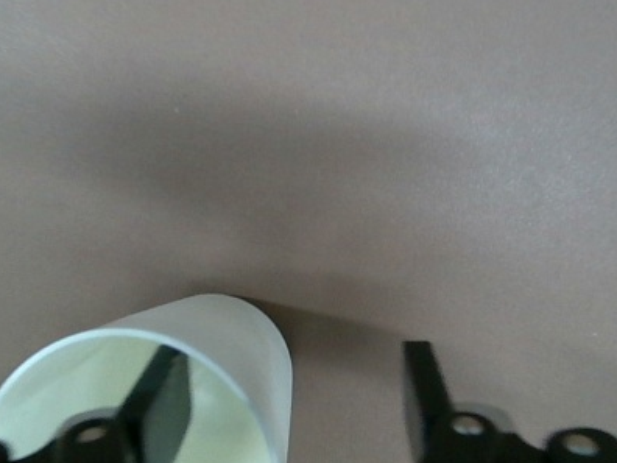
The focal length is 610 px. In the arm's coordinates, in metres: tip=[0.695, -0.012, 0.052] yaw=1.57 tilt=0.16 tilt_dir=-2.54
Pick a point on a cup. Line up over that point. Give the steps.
Cup: at (239, 354)
Where the gripper would land: (317, 318)
Error right in the picture ≈ -0.013 m
Error up in the picture ≈ 0.007 m, ignoring height (the point only appears below the landing spot because of the viewpoint)
Picture right, in the arm's axes = (cos(yaw), sin(yaw)) = (cos(1.57), sin(1.57)) = (0.001, 1.000)
Picture up, in the arm's axes = (-sin(yaw), cos(yaw)) = (-1.000, 0.001)
Move = error right × picture right + error up × picture up = -0.013 × (0.001, 1.000) + 0.007 × (-1.000, 0.001) = (-0.007, -0.013) m
Target = tip + move = (0.695, -0.012) + (-0.007, -0.013) = (0.688, -0.025) m
Distance to move = √((-0.007)² + (-0.013)²) = 0.015 m
Lined up before the move (within 0.02 m)? 0.015 < 0.02, so yes
